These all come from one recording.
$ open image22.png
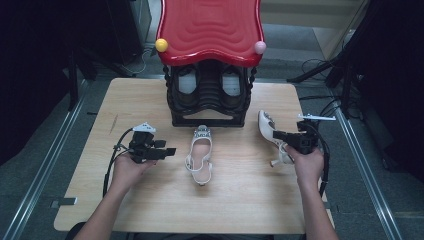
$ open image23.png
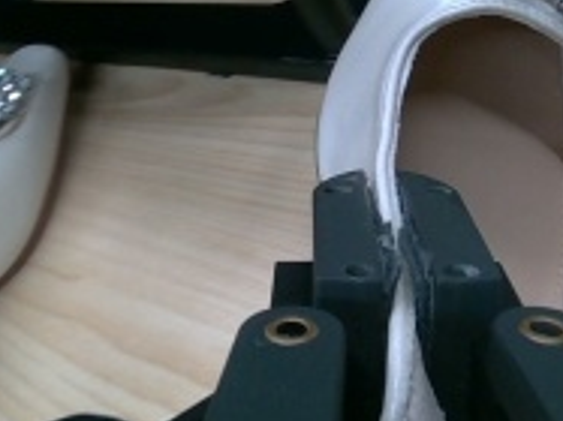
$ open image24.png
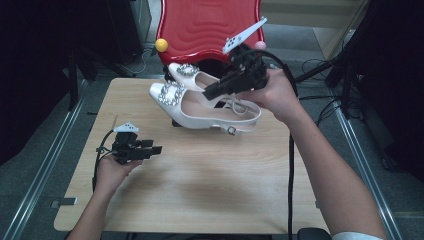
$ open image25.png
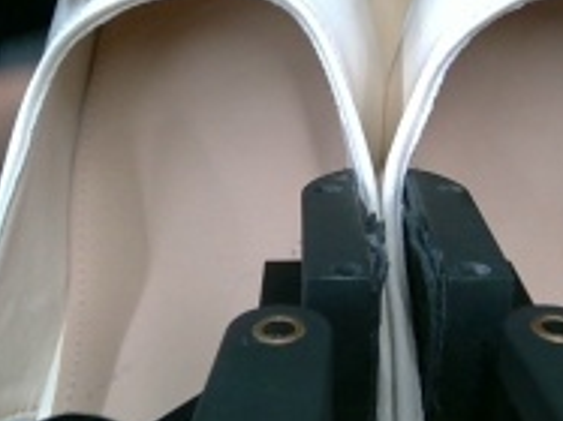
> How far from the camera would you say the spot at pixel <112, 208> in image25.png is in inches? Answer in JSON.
{"estimate_in": 7}
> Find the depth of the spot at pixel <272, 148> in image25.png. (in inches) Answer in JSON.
{"estimate_in": 7}
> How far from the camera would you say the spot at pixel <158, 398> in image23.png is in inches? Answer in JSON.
{"estimate_in": 9}
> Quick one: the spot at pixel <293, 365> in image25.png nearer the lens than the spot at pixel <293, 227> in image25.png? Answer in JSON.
{"estimate": true}
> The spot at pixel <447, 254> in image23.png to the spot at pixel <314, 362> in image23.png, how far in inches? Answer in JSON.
{"estimate_in": 1}
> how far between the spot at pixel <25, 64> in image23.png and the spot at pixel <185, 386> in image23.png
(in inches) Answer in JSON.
{"estimate_in": 6}
